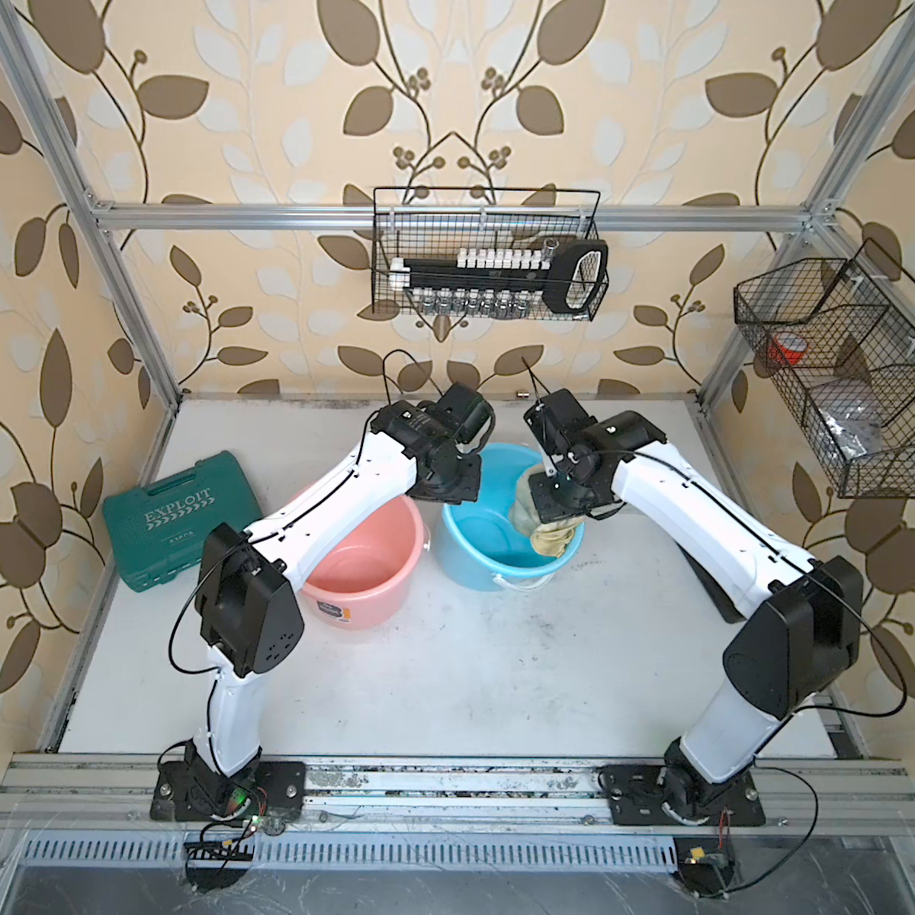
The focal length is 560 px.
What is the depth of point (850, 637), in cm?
47.7
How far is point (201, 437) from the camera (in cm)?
120.8
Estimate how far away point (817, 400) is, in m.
0.72
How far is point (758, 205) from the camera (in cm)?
93.3
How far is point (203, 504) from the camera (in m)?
0.99
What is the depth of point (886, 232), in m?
0.81
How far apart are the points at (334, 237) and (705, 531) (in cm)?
76.4
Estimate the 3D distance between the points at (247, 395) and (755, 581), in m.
1.04
